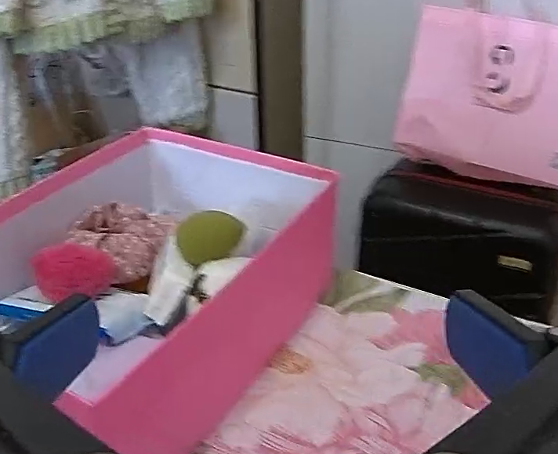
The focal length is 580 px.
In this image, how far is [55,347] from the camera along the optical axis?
10.8cm

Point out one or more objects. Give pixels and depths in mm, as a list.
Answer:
- pink box (231, 319): 359 mm

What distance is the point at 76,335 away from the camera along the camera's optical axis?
0.116 metres

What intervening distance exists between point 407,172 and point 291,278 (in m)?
0.632

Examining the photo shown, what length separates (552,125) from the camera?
2.736 feet

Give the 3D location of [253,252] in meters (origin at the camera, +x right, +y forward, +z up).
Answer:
(-0.023, 0.535, -0.023)

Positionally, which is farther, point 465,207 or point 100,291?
point 465,207

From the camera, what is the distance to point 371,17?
102.9 cm

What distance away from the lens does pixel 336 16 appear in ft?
3.469

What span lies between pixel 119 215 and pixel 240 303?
18.7 centimetres

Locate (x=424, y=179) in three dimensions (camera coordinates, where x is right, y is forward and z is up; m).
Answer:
(0.249, 0.979, 0.079)

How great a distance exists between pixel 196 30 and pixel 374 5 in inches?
18.67

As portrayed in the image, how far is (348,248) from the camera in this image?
1.291m

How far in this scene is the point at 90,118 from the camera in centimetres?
167.2

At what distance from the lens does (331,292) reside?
51.2 cm

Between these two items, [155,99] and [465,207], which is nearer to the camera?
[465,207]

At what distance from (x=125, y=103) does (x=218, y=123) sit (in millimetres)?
314

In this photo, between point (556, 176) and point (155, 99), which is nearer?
point (556, 176)
